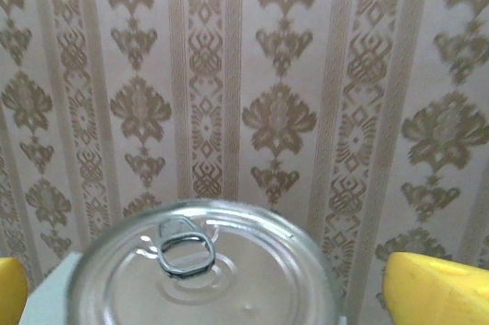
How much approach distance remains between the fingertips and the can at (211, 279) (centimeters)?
1.6 centimeters.

